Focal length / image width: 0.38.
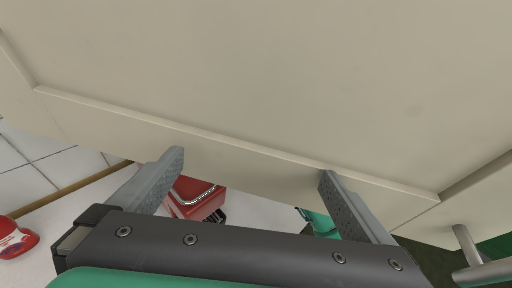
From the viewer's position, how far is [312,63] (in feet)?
0.39

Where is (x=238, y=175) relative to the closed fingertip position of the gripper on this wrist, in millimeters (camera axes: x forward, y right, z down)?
(35, -15, 11)

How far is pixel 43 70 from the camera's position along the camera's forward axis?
0.549 feet

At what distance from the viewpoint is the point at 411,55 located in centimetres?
10.5

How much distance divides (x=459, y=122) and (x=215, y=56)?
155 mm

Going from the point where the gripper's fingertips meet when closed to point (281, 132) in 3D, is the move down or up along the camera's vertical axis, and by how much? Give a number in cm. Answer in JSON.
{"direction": "up", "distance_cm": 2.9}

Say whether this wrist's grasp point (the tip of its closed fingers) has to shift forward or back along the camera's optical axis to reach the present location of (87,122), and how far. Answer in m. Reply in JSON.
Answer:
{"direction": "forward", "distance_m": 0.027}

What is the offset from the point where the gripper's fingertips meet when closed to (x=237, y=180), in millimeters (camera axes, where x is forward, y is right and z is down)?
(42, -17, 17)

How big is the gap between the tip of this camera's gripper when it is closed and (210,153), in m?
0.05

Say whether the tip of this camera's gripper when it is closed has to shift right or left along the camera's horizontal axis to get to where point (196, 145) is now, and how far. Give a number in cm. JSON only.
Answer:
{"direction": "left", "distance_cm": 5.1}

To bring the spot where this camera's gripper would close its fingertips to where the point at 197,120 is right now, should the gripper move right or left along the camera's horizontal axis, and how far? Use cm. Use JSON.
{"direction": "left", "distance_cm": 4.7}

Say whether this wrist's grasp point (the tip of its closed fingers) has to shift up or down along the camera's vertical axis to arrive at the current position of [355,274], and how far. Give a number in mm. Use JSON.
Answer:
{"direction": "down", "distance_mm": 22}

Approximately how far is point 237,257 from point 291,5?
0.11 meters

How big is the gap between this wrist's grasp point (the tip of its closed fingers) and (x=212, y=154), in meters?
0.04

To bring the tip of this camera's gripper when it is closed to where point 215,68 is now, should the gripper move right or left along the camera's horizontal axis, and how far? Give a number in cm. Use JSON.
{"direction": "left", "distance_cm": 2.5}

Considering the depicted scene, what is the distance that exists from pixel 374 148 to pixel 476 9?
0.09m

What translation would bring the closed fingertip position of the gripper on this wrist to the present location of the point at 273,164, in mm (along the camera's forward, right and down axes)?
(13, 17, -2)

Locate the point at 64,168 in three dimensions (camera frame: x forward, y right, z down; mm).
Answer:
(633, -597, 76)

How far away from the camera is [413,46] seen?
0.10m

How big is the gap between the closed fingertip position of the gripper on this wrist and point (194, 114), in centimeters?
6.6
